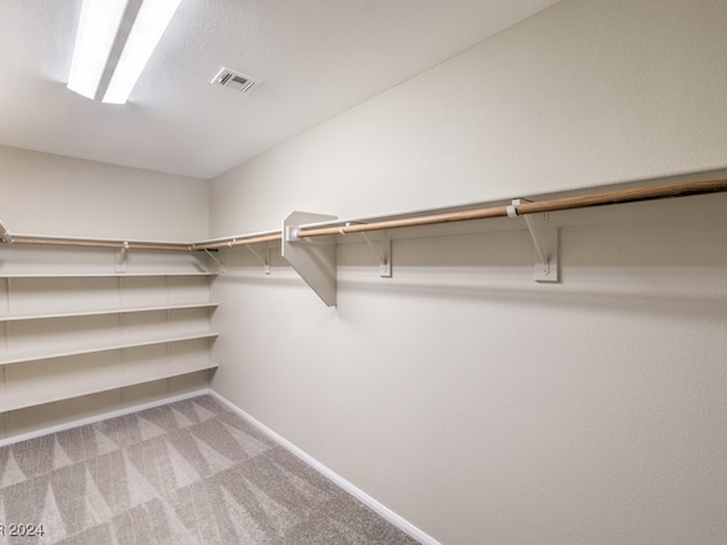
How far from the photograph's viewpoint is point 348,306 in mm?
2230

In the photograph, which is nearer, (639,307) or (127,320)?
(639,307)

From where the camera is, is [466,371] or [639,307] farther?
[466,371]

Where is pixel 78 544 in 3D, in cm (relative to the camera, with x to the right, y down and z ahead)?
(-148, 143, 190)

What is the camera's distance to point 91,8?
4.64ft

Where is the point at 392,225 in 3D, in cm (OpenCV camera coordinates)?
(13, -21, 156)

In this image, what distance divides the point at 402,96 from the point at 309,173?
929 millimetres

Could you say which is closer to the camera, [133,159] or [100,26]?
[100,26]

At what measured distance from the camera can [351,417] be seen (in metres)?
2.22

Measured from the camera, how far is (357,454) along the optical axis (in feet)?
7.16

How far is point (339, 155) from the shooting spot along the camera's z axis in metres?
2.28

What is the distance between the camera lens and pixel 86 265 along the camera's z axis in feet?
11.0

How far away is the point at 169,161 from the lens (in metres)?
3.38

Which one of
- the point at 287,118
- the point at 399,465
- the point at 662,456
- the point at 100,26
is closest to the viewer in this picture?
the point at 662,456

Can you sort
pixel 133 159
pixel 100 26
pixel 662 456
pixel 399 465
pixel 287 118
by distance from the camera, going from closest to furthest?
pixel 662 456 < pixel 100 26 < pixel 399 465 < pixel 287 118 < pixel 133 159

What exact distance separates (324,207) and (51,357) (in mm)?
2649

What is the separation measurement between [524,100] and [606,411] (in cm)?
123

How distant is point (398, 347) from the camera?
6.32 ft

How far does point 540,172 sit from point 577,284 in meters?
0.46

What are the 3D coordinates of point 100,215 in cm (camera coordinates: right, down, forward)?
(-246, -54, 341)

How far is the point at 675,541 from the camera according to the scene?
106 cm

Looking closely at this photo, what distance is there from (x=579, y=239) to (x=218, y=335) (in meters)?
3.56

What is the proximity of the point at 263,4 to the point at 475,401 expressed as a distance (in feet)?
6.20
